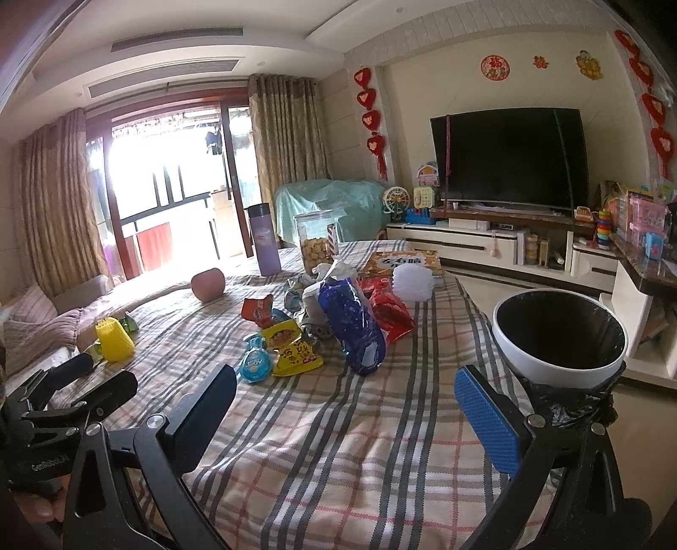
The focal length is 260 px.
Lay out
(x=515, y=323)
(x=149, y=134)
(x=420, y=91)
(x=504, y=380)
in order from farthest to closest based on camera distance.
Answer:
(x=149, y=134), (x=420, y=91), (x=515, y=323), (x=504, y=380)

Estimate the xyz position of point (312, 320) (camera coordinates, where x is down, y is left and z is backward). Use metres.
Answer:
(0.038, 0.038, -0.321)

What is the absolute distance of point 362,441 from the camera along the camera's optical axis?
18.8 centimetres

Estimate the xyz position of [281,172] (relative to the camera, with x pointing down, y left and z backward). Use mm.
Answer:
(-1198, 628, -2427)

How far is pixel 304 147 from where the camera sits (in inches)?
99.14

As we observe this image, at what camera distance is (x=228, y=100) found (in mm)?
1944

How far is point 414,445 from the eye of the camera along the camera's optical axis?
0.572 ft

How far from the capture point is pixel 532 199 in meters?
1.303

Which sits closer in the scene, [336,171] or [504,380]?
[504,380]

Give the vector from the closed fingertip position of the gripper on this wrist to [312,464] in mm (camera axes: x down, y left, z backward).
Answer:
(100, 25, -41)

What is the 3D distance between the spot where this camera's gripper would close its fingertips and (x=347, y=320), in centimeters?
13.8

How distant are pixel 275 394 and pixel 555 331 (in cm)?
40.0

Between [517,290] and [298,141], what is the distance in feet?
8.143

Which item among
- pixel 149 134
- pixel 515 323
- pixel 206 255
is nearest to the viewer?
pixel 515 323

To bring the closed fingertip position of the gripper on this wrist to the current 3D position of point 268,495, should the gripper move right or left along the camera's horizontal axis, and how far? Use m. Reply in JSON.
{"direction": "left", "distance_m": 0.056}

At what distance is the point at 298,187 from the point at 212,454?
2.491 meters

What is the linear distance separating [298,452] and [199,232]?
3.546 meters

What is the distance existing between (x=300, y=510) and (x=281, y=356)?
0.610ft

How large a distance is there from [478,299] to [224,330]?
1382 mm

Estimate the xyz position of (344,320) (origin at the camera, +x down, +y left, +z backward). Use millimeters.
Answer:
(32, -1, -268)

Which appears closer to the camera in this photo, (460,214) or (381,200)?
(460,214)

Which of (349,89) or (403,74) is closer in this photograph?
(403,74)

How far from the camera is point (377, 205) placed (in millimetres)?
2124

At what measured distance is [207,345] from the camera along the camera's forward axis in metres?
0.377

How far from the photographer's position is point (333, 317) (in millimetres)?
273

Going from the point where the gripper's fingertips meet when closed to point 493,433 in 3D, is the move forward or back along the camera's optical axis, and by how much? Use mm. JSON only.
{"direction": "back", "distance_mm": 62}

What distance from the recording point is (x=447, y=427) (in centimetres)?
18.1
